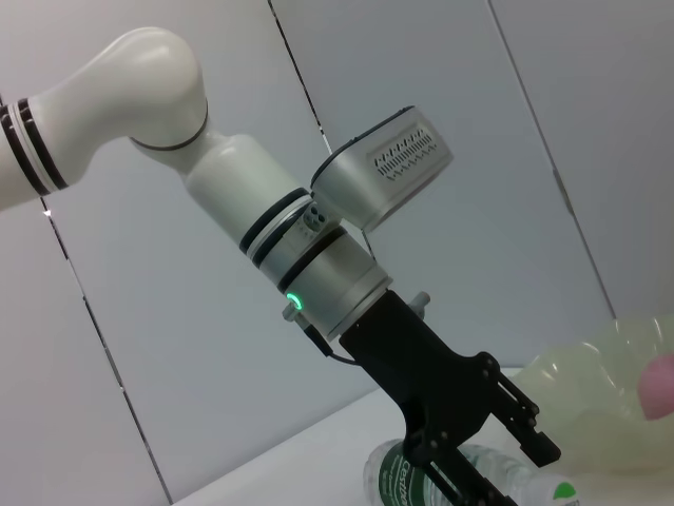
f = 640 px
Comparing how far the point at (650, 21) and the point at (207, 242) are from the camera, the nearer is the point at (650, 21).
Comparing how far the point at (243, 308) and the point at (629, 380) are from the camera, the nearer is the point at (629, 380).
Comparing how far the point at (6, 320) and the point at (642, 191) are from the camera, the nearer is the point at (642, 191).
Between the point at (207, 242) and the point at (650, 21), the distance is 600 millimetres.
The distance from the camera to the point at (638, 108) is 530 millimetres.
